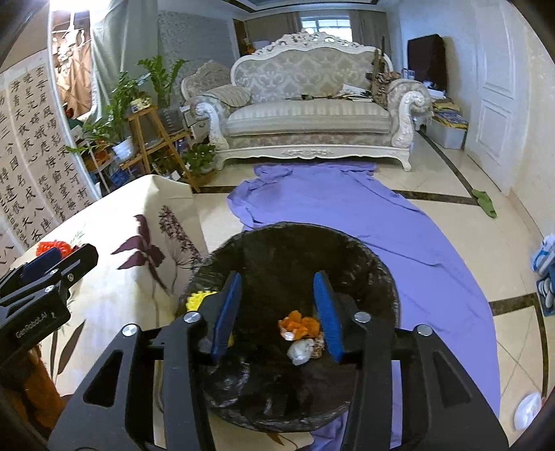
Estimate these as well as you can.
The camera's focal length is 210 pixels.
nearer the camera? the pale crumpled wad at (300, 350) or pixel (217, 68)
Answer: The pale crumpled wad at (300, 350).
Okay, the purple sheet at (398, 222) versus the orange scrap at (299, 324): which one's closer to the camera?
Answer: The orange scrap.
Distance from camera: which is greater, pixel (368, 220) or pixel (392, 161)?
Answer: Pixel (392, 161).
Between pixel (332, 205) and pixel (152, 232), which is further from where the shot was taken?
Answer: Pixel (332, 205).
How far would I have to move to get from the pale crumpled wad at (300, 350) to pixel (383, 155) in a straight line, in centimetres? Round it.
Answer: 154 cm.
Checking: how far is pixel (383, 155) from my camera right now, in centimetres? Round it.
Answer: 142 cm.
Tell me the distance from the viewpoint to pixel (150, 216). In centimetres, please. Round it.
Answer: 31 cm.
